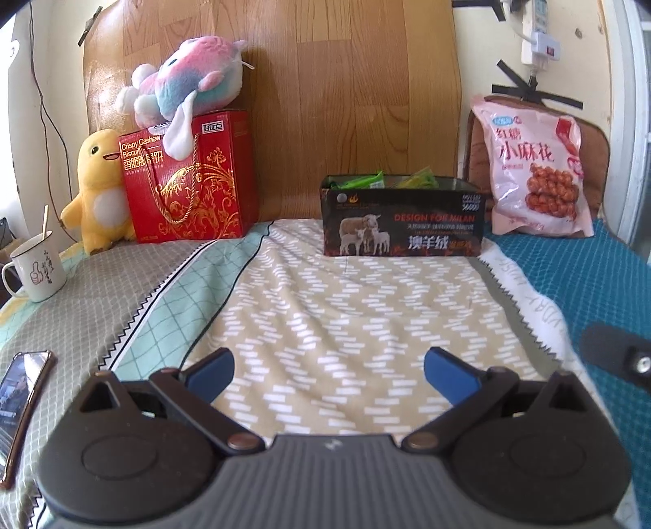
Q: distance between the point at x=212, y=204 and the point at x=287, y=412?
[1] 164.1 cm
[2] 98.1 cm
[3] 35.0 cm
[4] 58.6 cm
3
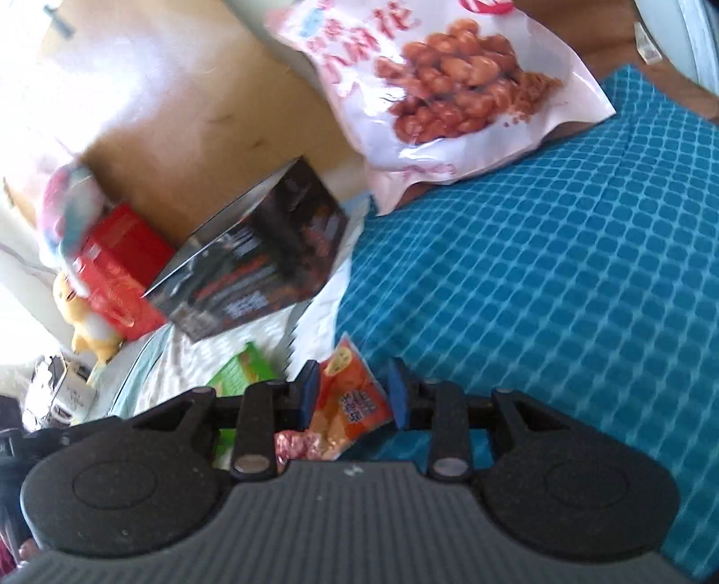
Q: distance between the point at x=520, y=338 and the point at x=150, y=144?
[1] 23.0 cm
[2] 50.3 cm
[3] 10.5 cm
2
